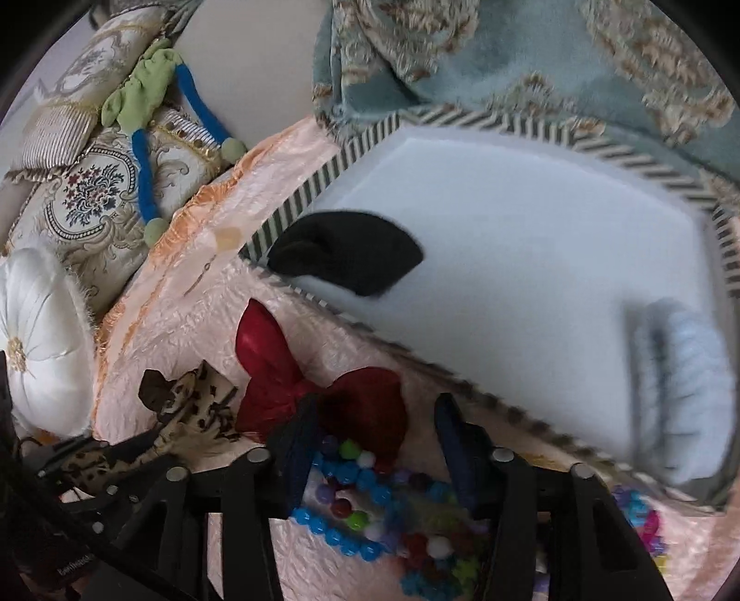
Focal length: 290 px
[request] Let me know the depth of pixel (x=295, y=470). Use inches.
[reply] 3.0 in
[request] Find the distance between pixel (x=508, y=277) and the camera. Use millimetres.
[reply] 147 mm
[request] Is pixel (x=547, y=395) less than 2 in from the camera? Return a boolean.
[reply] false
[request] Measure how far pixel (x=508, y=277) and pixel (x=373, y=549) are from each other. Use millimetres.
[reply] 154 mm
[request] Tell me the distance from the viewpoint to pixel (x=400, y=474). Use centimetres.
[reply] 11.3 cm
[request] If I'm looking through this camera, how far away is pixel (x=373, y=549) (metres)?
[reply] 0.093 m
